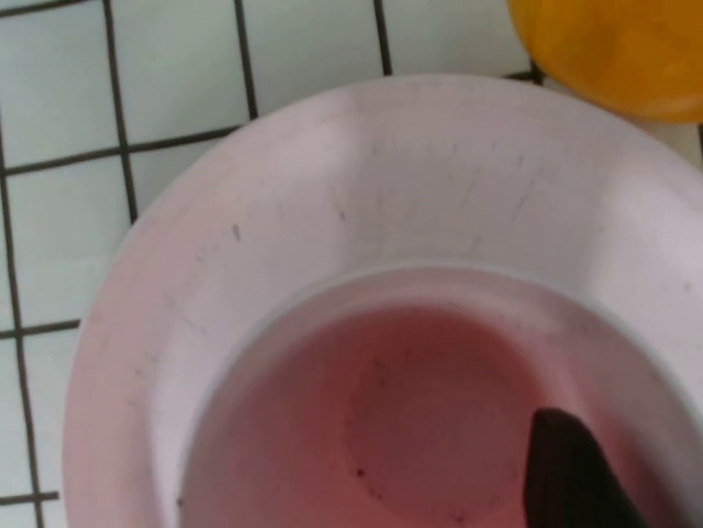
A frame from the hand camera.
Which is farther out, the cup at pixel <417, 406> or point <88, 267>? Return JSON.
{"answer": "point <88, 267>"}
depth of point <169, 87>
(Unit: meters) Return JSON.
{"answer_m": 0.24}
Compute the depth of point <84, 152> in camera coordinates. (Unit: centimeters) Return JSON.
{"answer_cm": 25}
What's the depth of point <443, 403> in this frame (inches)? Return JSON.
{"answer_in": 8}
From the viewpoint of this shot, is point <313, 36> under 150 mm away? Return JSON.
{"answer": false}
